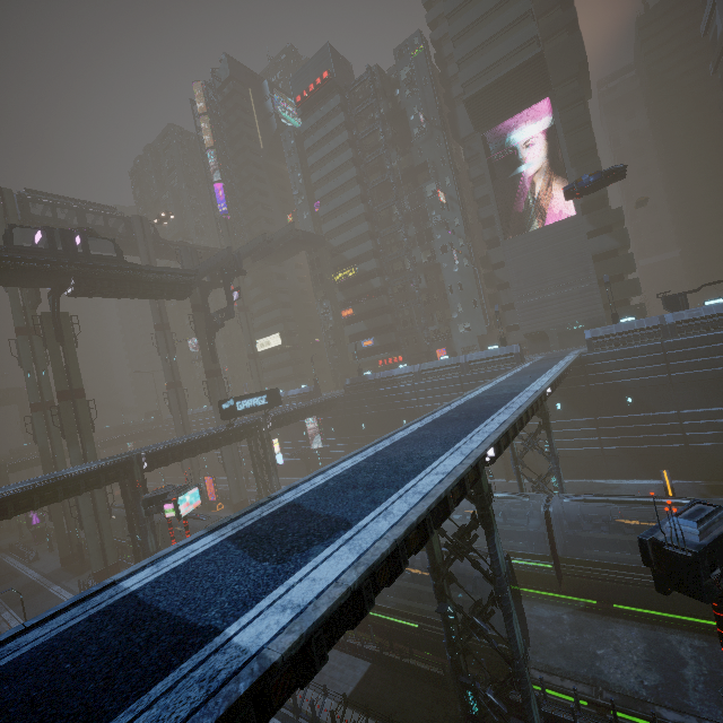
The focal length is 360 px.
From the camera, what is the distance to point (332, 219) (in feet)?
200

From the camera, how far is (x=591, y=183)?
96.2 feet

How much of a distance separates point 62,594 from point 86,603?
41268mm

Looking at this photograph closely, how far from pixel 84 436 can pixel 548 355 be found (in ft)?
163

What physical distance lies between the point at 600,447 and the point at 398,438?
2950cm

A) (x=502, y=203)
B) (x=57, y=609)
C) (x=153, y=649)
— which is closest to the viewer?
(x=153, y=649)

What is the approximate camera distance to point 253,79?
76375 millimetres

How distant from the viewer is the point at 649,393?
103 feet

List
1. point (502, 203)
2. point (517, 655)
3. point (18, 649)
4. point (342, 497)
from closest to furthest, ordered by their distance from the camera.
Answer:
point (18, 649)
point (342, 497)
point (517, 655)
point (502, 203)

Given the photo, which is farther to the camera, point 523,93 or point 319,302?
point 319,302

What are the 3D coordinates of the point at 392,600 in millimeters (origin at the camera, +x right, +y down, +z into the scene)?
(1691, 13002, 19672)

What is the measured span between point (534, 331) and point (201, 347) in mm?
43507

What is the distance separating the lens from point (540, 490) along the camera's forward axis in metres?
24.7

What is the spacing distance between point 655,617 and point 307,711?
59.7ft

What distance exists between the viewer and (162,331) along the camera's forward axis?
54.8 meters

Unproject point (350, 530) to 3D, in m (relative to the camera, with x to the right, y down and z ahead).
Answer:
(-0.20, 3.16, 6.76)

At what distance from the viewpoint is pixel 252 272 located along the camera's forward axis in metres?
79.2

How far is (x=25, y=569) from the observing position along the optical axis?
43.4m

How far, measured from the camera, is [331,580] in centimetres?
531

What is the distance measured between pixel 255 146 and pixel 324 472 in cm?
8440

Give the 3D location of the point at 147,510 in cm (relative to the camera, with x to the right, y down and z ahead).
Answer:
(-1520, 1055, 2567)

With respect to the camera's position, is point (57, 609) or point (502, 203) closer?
point (57, 609)

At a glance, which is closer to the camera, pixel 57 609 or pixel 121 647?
pixel 121 647
